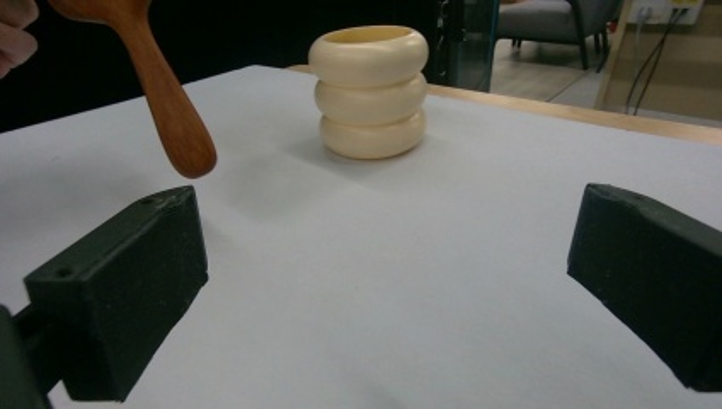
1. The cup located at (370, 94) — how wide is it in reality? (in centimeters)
9.9 centimetres
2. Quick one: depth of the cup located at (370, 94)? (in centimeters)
30.2 centimetres
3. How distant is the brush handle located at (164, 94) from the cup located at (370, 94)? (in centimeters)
15.1 centimetres
